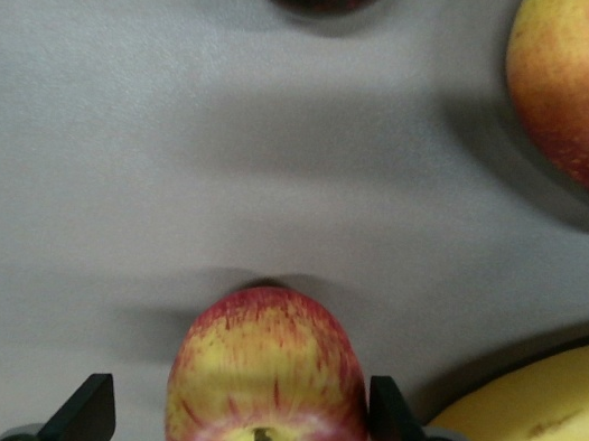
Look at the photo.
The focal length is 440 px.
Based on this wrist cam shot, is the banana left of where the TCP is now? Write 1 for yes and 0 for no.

0

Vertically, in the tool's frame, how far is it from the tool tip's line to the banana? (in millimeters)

4 millimetres down

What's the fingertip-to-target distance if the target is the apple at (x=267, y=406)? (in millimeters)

38 millimetres

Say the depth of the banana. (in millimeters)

165 millimetres

